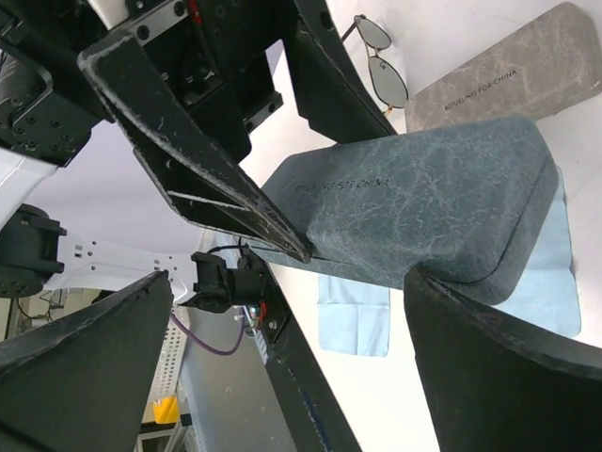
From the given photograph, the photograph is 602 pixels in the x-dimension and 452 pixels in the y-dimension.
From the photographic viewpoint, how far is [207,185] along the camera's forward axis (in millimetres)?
197

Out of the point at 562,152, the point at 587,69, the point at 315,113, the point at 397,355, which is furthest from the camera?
the point at 397,355

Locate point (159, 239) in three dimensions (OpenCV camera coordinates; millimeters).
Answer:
(-332, 32, 942)

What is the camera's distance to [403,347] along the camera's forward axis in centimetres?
43.3

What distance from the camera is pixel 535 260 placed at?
32.8 centimetres

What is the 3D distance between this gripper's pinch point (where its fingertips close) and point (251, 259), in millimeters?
573

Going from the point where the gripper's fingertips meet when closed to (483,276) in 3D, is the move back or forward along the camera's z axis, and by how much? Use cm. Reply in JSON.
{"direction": "back", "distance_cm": 2.1}

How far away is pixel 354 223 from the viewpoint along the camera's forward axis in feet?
0.552

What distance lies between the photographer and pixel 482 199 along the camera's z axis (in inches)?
5.32

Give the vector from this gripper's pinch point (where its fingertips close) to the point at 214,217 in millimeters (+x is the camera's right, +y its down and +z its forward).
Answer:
(-40, -24, 64)

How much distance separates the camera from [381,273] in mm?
164

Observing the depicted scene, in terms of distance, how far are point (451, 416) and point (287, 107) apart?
64.7 cm

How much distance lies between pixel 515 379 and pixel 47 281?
0.491m

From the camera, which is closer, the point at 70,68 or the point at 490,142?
the point at 490,142

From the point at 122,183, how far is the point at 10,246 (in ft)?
1.389

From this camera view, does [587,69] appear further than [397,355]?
No

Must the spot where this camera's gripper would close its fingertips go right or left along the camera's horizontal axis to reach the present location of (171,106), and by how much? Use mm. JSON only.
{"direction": "left", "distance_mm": 47}

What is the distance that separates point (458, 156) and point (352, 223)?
0.157 feet

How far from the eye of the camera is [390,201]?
162mm

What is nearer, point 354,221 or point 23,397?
point 23,397

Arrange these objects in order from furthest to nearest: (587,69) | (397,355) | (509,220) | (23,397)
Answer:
(397,355), (587,69), (509,220), (23,397)

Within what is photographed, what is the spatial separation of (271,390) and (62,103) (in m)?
0.535

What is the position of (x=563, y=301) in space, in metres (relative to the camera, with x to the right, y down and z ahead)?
(0.198, 0.057, 0.308)

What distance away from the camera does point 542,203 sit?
14.4cm

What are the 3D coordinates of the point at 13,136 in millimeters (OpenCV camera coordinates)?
(-197, -62, 272)

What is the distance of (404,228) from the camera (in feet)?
0.487

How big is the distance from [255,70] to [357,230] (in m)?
0.125
